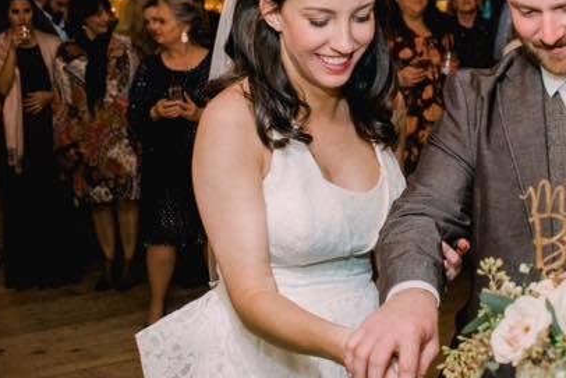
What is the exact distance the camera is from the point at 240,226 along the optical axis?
1.74 m

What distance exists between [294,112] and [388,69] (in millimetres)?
309

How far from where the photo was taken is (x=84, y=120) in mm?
5729

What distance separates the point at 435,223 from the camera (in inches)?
65.8

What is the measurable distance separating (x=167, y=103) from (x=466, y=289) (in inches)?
90.8

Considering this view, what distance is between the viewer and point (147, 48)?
5190mm

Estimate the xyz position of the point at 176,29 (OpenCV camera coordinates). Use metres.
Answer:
(-0.57, -0.86, 4.87)

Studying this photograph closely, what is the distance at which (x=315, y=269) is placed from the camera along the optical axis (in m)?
1.98

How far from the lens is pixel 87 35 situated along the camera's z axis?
5975mm

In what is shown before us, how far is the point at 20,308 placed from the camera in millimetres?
5687

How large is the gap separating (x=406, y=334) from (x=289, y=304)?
39 cm

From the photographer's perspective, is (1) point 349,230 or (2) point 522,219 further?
(1) point 349,230

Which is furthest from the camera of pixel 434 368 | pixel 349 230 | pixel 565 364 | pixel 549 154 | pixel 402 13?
pixel 402 13

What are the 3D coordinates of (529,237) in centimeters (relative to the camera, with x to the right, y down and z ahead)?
(46, 9, 163)

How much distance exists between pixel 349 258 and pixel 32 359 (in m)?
3.23

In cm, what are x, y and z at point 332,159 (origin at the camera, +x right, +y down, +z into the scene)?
(11, -6, 197)

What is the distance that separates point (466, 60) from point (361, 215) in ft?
14.1

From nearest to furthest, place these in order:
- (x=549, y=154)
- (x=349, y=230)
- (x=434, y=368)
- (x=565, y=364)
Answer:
1. (x=565, y=364)
2. (x=549, y=154)
3. (x=349, y=230)
4. (x=434, y=368)

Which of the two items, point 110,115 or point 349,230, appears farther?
point 110,115

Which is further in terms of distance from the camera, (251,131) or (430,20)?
(430,20)

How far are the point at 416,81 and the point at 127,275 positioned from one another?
2.44 meters

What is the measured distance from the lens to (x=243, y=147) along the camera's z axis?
5.89ft

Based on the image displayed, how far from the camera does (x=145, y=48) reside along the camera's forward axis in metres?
5.20
